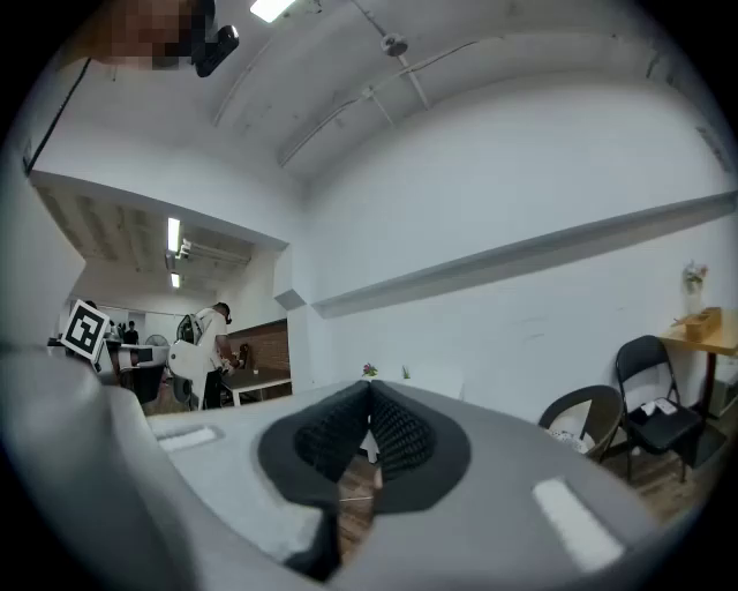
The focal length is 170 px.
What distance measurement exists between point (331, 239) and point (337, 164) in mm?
1058

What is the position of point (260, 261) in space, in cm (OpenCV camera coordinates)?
(-202.3, -59.5, 285.2)

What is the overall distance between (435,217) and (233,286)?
16.005ft

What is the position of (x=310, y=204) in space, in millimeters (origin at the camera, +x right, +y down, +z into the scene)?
(-742, -1106, 1964)

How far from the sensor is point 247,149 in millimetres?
1420

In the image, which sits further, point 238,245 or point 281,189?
point 238,245

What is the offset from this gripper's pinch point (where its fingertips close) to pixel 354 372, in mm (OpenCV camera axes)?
(-134, 638, 1348)

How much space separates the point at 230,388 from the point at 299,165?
8.686 ft

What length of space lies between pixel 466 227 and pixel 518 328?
67.1 cm

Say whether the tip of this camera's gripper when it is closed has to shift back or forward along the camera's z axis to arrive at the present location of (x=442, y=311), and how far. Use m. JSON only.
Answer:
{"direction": "forward", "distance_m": 1.005}

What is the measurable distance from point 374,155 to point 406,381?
6.623 feet

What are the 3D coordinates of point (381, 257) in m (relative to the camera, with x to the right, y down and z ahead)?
(0.077, -0.262, 1.252)

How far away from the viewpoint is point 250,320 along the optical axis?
9.156 feet

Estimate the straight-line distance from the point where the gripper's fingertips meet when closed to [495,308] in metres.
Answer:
1.118

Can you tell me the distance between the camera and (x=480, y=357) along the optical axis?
934 mm

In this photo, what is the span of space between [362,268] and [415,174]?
0.847 m

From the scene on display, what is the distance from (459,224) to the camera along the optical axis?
953 millimetres

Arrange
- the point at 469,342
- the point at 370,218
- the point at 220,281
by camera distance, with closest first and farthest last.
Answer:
the point at 469,342
the point at 370,218
the point at 220,281

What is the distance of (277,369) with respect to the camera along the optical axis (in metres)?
2.245

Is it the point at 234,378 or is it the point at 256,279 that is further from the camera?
the point at 256,279

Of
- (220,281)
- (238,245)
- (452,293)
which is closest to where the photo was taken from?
(452,293)

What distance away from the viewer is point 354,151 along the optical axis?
1.655m

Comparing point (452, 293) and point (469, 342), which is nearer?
point (469, 342)

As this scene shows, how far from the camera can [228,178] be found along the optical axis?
1253 mm

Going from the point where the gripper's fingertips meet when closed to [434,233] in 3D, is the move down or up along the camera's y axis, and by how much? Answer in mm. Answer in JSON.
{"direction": "up", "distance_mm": 437}

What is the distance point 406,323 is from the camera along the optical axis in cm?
124.7

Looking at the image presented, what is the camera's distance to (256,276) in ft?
9.353
